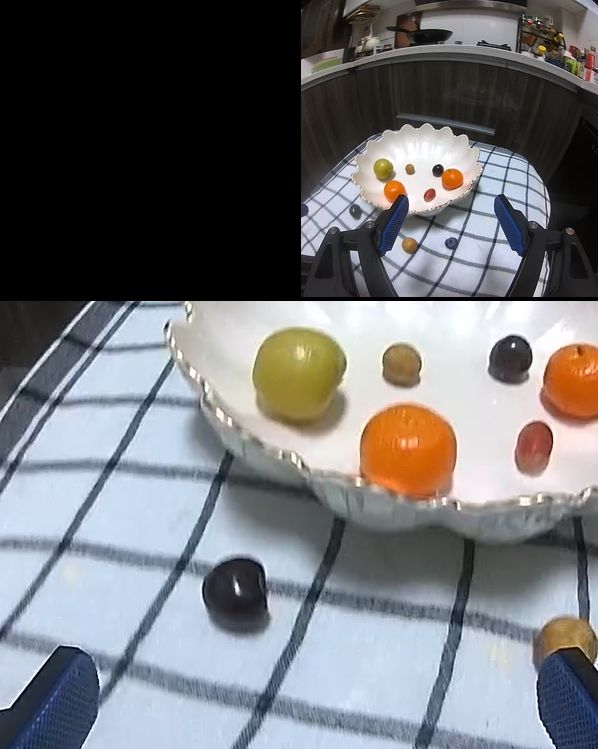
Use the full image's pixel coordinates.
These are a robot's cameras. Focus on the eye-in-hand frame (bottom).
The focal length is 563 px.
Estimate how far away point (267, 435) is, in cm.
27.4
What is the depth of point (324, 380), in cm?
27.0
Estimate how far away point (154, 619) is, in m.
0.229
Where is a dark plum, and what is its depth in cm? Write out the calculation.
Position in the image: (234, 593)
Edges: (231, 556), (237, 633)
Size in the image = √((237 − 231)² + (633 − 556)²) = 77 px
True size ≈ 3.1 cm
Depth = focal length × true size ÷ size in the image = 563 × 3.1 ÷ 77 = 22.7 cm
